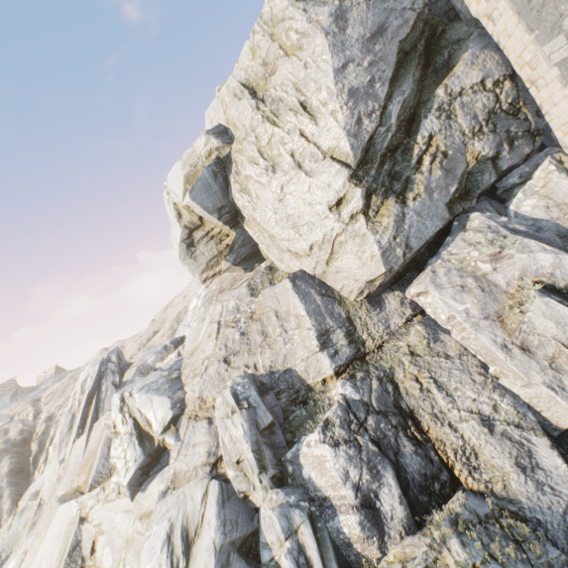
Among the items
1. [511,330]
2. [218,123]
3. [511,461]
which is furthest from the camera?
[218,123]

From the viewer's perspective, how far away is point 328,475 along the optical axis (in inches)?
409

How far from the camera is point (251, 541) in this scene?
10.6 m

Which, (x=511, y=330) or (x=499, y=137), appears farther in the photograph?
(x=499, y=137)

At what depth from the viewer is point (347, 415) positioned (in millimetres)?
11078

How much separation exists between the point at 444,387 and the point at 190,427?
10.7 meters

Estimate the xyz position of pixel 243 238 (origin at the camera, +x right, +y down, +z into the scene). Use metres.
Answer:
(-2.41, -2.71, 18.67)

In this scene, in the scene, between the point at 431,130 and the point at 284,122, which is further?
the point at 284,122

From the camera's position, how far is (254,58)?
15931 millimetres

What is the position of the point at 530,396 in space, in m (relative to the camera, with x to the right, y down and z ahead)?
(7.46, 3.38, 9.74)

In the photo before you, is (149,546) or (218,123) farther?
(218,123)

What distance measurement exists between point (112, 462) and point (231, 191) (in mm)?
15019

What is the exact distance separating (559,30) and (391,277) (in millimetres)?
9700

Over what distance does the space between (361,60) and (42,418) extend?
134 feet

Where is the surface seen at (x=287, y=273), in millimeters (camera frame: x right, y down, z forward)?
(200, -590, 16696)

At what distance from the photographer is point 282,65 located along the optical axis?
46.4ft

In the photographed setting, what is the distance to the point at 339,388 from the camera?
11.8m

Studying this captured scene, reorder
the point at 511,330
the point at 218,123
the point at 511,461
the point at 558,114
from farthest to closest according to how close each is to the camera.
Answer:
the point at 218,123
the point at 558,114
the point at 511,330
the point at 511,461

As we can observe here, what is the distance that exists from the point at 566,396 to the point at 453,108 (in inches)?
419

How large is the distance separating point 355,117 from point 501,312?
28.6 ft

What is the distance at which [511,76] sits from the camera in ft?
40.2

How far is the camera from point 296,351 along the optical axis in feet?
44.3

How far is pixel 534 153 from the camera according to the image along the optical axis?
12640 mm
